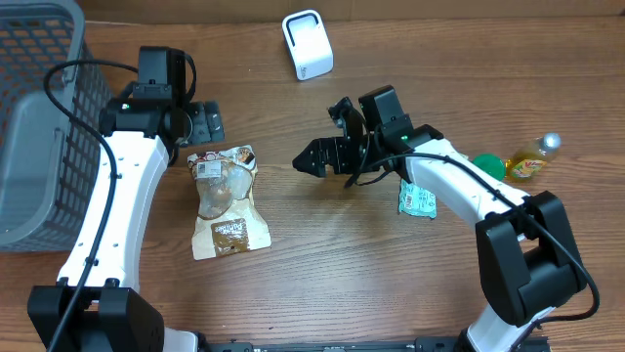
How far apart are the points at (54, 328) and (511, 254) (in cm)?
44.7
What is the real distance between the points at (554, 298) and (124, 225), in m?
0.451
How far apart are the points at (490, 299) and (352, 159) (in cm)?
33.4
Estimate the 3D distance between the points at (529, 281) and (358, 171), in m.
0.383
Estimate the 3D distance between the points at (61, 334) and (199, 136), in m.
0.361
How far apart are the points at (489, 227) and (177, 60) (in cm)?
44.0
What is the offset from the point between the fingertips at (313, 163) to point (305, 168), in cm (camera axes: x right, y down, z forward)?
-1.6, 1.0, -5.9
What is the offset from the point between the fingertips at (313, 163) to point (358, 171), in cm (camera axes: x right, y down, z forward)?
8.0, 1.6, -6.2
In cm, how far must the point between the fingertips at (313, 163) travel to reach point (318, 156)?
10.3
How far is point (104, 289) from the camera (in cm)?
40.4
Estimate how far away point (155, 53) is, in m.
0.569
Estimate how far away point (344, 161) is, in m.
0.769
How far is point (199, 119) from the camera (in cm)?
70.0
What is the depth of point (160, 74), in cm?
57.0
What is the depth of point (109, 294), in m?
0.402
